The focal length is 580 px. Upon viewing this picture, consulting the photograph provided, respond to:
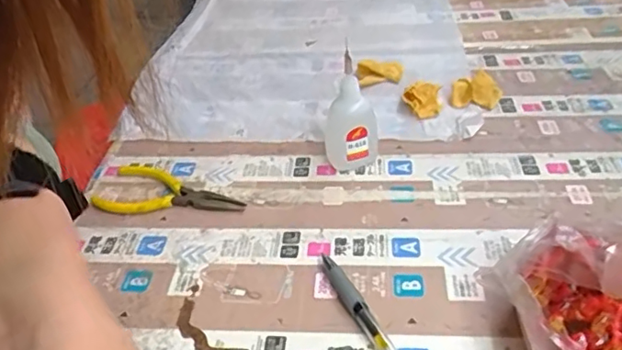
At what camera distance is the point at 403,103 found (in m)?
0.574

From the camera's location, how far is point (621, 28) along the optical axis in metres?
0.691

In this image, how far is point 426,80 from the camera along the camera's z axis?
62.0 cm

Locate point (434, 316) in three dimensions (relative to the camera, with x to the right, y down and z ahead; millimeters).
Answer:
(78, 90, 372)

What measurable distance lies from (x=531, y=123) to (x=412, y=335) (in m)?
0.274

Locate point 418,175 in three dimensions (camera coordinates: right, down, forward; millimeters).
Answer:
(90, 1, 491)

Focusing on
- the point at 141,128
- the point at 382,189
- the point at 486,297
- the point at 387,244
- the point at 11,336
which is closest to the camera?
the point at 11,336

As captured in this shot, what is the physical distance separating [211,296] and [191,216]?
0.090 m

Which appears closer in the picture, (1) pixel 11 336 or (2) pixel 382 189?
(1) pixel 11 336

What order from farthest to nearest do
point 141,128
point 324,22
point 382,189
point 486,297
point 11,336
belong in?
point 324,22 → point 141,128 → point 382,189 → point 486,297 → point 11,336

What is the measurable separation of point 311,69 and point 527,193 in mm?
295

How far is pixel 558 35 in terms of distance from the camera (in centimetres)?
68.9

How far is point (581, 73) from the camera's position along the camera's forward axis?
0.610 meters

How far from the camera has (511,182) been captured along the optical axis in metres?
0.472

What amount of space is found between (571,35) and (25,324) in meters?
0.672

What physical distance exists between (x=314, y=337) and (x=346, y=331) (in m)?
0.021

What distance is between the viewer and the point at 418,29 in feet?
2.421

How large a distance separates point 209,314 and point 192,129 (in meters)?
0.239

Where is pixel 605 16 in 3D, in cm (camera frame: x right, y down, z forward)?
(36.6, -19.7, 72.7)

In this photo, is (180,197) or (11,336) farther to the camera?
(180,197)

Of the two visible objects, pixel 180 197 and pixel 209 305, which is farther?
pixel 180 197

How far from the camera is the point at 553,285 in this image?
1.188ft

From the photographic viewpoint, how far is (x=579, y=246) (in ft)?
1.023
